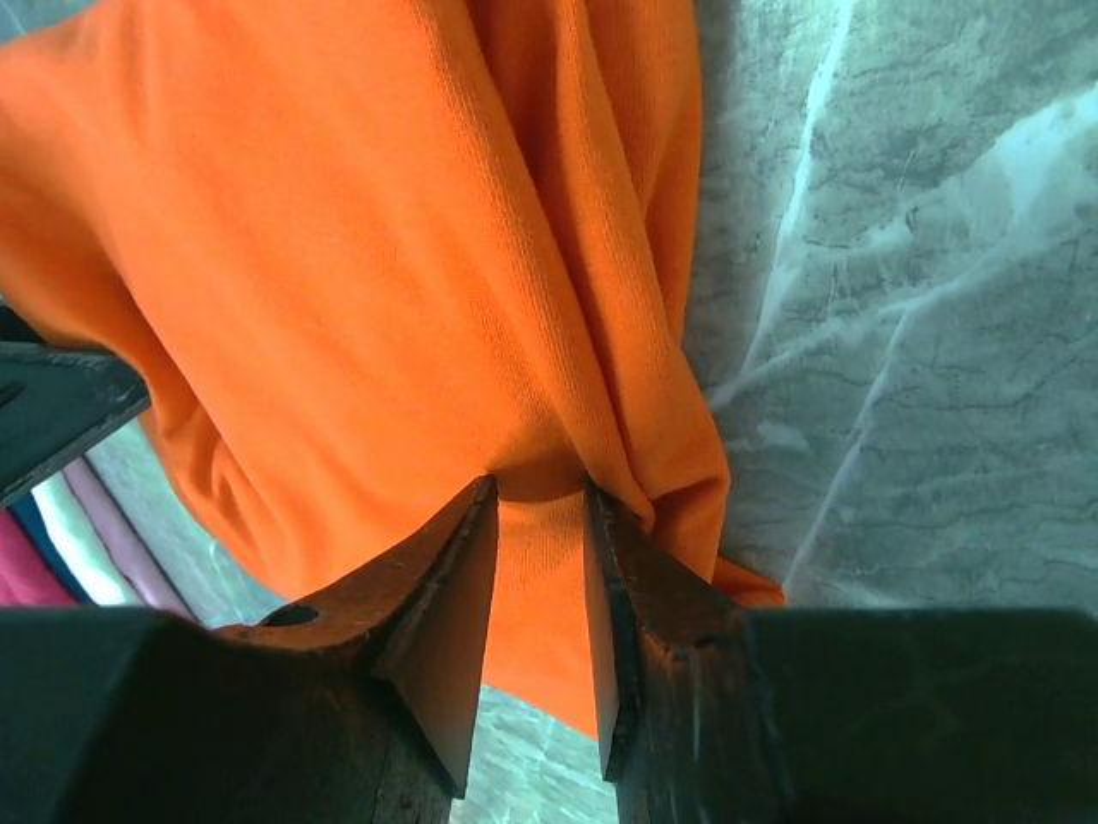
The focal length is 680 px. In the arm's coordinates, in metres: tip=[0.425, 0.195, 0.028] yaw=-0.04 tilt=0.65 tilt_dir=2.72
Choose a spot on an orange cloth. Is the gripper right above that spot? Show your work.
Orange cloth: at (380, 239)
Going straight down, the gripper lands at: (538, 492)
Gap right in the picture ≈ -0.031 m
Gap up in the picture ≈ 0.054 m
Picture right, in the arm's axes = (cos(yaw), sin(yaw)) = (cos(-0.04), sin(-0.04)) = (0.999, -0.040)
Picture up, in the arm's axes = (-sin(yaw), cos(yaw)) = (0.040, 0.999)
Move = gap right * picture right + gap up * picture up = -0.031 * (0.999, -0.040) + 0.054 * (0.040, 0.999) = (-0.029, 0.055) m
Goal = tip + move = (0.425, 0.195) + (-0.029, 0.055) = (0.396, 0.250) m
Length of the move = sqrt((-0.029)^2 + 0.055^2) = 0.062 m
Lined up (within 0.02 m)? 0.062 >= 0.02, so no
